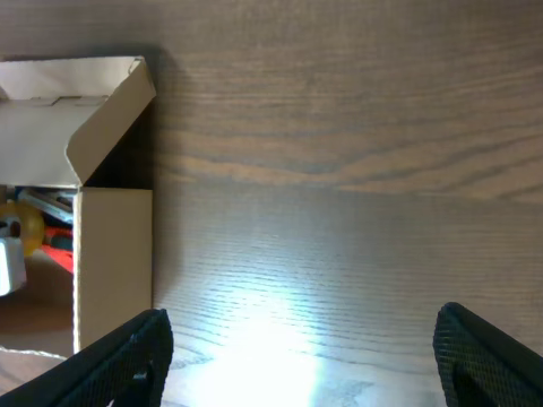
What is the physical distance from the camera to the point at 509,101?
295 mm

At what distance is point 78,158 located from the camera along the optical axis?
0.288m

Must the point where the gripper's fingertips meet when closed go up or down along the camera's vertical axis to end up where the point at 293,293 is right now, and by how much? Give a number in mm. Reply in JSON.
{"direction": "down", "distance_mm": 53}

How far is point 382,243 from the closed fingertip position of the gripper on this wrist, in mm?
254

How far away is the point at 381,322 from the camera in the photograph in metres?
0.335

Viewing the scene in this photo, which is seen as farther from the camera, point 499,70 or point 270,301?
point 270,301

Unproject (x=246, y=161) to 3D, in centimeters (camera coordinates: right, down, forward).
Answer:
(-2.4, -4.1, 36.2)

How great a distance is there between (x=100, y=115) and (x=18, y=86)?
0.186 m

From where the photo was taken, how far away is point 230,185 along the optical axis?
1.208ft

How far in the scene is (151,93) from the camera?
376 millimetres

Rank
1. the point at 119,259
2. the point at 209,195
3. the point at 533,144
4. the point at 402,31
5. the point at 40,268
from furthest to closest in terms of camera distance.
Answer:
the point at 40,268
the point at 209,195
the point at 119,259
the point at 402,31
the point at 533,144

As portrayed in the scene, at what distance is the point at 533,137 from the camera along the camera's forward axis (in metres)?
0.291

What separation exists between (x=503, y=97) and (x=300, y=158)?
18.4 cm

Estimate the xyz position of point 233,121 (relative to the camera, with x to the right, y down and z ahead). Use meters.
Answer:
(-0.036, -0.080, 0.364)

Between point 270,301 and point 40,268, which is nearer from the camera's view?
point 270,301

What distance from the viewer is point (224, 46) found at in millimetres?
362

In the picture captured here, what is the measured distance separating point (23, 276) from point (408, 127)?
342mm

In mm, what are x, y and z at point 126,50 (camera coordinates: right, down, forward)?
(-150, -159, 392)

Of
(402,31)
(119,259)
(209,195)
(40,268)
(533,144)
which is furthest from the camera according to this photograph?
(40,268)

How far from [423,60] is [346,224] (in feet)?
0.529

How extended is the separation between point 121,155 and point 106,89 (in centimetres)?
6.9

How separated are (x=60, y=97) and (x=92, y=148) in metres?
0.162

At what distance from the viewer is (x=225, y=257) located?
0.374 meters

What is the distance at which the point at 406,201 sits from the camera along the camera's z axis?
0.323 meters

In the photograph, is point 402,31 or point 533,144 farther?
point 402,31

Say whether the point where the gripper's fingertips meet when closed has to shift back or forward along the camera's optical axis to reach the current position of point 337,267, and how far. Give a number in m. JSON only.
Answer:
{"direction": "forward", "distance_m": 0.249}

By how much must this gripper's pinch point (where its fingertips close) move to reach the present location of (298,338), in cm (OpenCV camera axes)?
(1.9, 9.8, 26.3)
